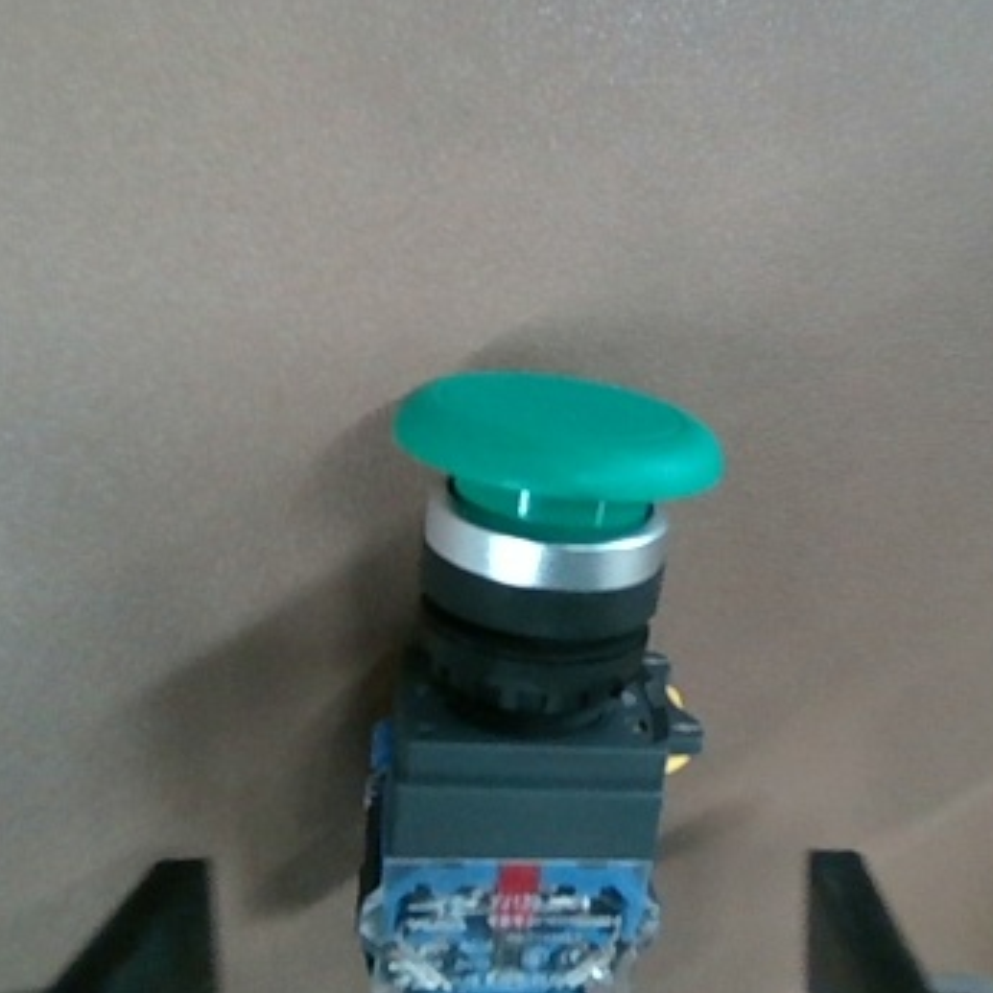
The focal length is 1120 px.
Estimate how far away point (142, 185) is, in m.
0.14
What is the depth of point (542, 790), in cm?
13.3
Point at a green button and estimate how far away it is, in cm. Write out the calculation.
Position in the image: (554, 456)
Opposite edges: (402, 445), (720, 471)
Span in pixels = √((720 − 402)² + (471 − 445)²) = 319 px
Actual span ≈ 3.7 cm
Distance = focal length × actual span / span in pixels = 1120 × 3.7 / 319 = 13.0 cm
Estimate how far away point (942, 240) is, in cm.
15.3
